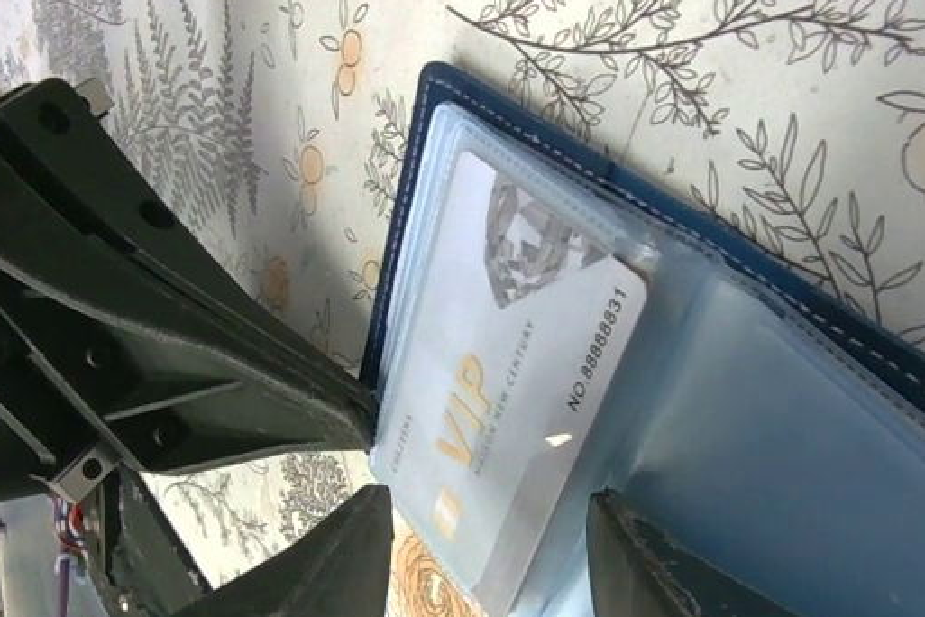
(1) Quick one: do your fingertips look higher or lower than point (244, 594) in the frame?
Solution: higher
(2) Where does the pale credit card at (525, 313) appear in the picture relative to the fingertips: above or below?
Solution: above
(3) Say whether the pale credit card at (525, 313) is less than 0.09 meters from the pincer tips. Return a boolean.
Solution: true
